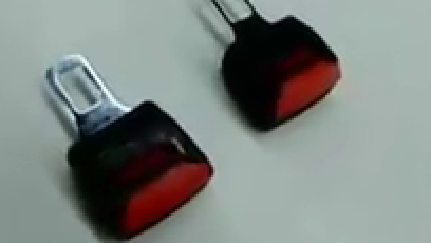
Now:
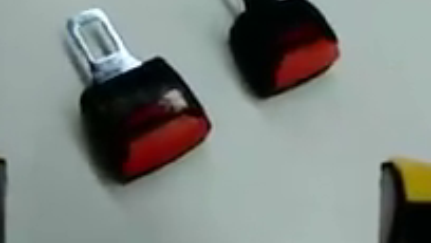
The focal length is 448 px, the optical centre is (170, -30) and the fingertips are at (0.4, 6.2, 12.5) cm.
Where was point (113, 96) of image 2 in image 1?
[103, 148]
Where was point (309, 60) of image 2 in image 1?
[309, 85]
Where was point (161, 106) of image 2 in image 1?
[157, 155]
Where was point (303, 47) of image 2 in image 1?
[301, 72]
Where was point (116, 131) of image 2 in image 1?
[110, 186]
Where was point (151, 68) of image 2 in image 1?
[141, 114]
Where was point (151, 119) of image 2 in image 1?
[147, 169]
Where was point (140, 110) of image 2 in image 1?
[134, 162]
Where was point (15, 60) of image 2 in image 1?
out of view
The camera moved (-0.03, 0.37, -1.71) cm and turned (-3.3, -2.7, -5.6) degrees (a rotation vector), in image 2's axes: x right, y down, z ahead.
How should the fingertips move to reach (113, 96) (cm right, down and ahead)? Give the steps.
Same point in image 1: (103, 148)
Lens distortion: too large to triangulate
Depth ≈ 19.6 cm
Right of the camera ≈ -2.6 cm
Down from the camera ≈ 5.7 cm
Offset = (right, down, depth) - fingertips = (-2.6, 5.7, 19.6) - (0.4, 6.2, 12.5) = (-3.0, -0.5, 7.1) cm
Between the fingers? no
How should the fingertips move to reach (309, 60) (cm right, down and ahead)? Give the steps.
Same point in image 1: (309, 85)
Lens distortion: too large to triangulate
Depth ≈ 22.6 cm
Right of the camera ≈ 7.4 cm
Down from the camera ≈ 4.8 cm
Offset = (right, down, depth) - fingertips = (7.4, 4.8, 22.6) - (0.4, 6.2, 12.5) = (7.0, -1.4, 10.1) cm
Between the fingers? no
